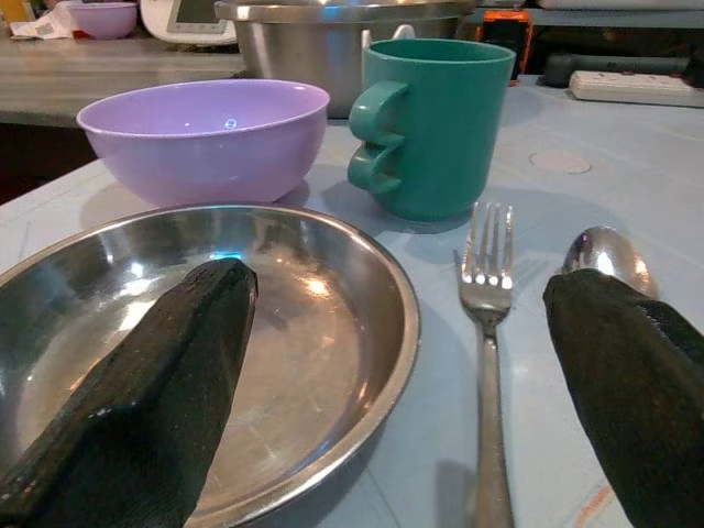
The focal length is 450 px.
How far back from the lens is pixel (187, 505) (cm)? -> 6.9cm
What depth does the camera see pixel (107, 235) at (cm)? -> 19.6cm
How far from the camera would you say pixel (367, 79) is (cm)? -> 23.0cm
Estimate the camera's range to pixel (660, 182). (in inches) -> 12.8in
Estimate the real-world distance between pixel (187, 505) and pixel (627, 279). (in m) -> 0.185m
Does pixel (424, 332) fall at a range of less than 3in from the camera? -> no
